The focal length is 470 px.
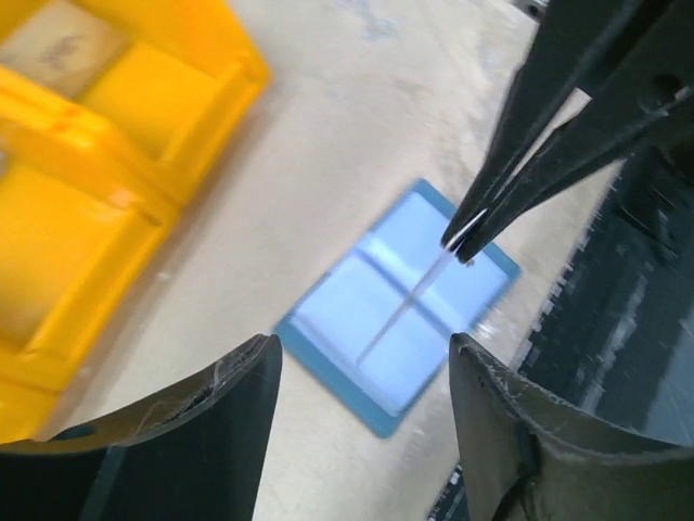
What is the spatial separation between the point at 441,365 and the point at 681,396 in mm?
204

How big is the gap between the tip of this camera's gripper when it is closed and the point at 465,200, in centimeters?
5.7

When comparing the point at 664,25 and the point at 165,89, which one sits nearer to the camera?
the point at 664,25

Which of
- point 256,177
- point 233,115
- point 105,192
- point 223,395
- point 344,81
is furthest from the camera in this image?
point 344,81

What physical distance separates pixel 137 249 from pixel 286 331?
10.2 cm

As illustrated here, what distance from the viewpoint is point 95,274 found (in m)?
0.26

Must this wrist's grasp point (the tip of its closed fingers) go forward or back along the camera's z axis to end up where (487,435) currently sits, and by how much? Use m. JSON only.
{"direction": "back", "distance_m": 0.057}

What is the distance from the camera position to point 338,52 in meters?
0.39

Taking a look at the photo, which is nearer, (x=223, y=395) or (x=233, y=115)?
(x=223, y=395)

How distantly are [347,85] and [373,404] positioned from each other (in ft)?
0.81

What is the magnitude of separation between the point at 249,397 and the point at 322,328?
0.20 m

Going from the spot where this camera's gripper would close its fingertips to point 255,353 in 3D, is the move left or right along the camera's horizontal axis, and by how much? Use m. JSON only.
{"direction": "left", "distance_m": 0.029}

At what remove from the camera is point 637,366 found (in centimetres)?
34.3

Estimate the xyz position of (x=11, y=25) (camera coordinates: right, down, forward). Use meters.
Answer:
(-0.219, -0.154, 0.325)

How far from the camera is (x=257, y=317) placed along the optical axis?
1.028ft

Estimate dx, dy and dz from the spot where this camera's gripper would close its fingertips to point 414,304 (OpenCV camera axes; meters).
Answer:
(0.043, 0.004, 0.177)

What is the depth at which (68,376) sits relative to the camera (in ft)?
0.84

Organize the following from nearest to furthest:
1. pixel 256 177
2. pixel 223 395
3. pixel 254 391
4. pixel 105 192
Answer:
1. pixel 223 395
2. pixel 254 391
3. pixel 105 192
4. pixel 256 177

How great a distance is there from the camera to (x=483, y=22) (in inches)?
16.85

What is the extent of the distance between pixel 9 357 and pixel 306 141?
0.23 metres

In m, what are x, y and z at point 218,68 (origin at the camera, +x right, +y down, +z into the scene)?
(-0.091, -0.137, 0.342)

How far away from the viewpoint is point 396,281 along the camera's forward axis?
330 millimetres

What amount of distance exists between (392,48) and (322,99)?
0.09 meters

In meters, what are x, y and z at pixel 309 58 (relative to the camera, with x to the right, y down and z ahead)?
(-0.030, -0.163, 0.381)

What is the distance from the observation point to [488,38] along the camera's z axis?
424 millimetres

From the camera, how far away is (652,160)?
15.96 inches

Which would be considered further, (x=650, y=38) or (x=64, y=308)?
(x=64, y=308)
